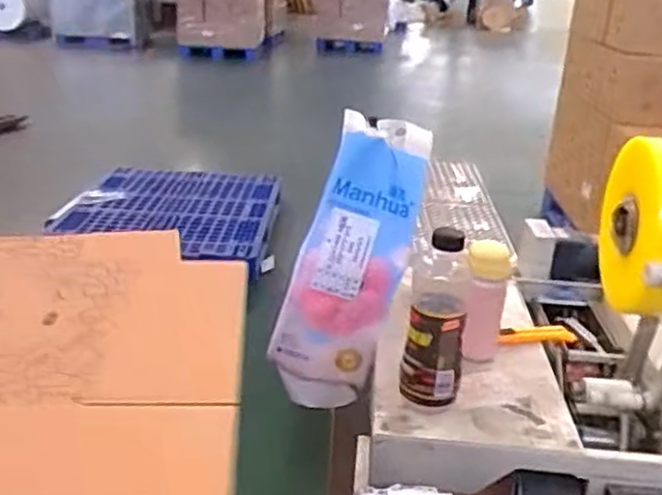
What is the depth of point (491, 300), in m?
1.004
